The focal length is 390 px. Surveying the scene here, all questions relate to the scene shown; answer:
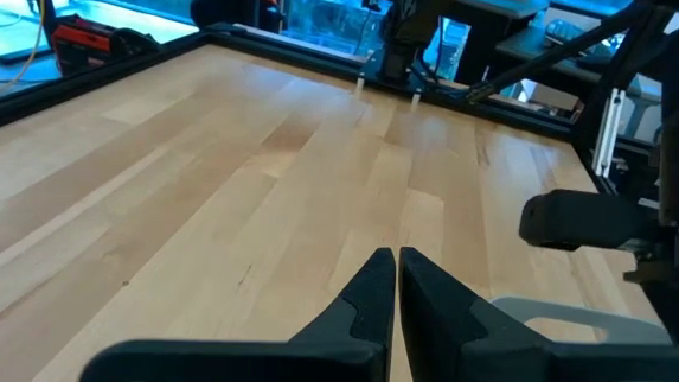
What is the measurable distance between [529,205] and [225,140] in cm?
37.7

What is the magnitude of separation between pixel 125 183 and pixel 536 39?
1196mm

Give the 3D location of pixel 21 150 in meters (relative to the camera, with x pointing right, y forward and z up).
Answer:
(-0.320, 0.399, 0.041)

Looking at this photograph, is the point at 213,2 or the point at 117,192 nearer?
the point at 117,192

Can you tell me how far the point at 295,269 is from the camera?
0.336 m

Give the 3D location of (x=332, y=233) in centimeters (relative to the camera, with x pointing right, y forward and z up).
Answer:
(-0.6, 38.4, -4.2)

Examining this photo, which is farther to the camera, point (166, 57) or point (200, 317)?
point (166, 57)

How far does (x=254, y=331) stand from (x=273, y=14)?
2721 millimetres

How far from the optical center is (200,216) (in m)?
0.369

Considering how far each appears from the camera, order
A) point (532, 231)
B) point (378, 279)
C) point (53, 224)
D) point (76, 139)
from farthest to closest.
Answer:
point (76, 139) → point (53, 224) → point (532, 231) → point (378, 279)

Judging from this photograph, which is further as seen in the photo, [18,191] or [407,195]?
[407,195]

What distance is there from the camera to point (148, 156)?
0.431 metres

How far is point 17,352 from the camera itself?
0.785 ft

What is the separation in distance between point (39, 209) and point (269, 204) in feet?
0.644

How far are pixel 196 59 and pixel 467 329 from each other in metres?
0.731

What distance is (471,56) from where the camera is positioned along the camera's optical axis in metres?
1.078

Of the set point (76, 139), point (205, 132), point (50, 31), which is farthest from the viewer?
point (50, 31)

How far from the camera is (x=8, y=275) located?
0.281 m

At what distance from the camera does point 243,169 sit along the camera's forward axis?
0.445 metres

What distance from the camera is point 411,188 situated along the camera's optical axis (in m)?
0.480

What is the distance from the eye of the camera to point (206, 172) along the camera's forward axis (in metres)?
0.427

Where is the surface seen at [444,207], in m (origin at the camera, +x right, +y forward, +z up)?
(0.128, 0.458, -0.020)

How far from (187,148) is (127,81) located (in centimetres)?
20.6
